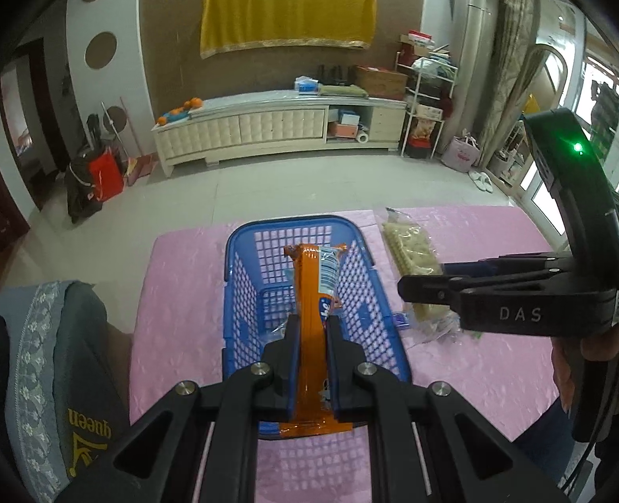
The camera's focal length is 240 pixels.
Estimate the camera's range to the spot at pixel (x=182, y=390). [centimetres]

6.2 centimetres.

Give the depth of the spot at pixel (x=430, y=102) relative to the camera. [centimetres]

129.4 centimetres.

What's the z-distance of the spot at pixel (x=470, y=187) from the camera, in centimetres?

145.5 centimetres.

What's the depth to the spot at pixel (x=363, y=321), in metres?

0.303 metres.

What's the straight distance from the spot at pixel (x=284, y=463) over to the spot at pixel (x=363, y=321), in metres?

0.221 metres.

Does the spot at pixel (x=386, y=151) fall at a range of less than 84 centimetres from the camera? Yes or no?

No.

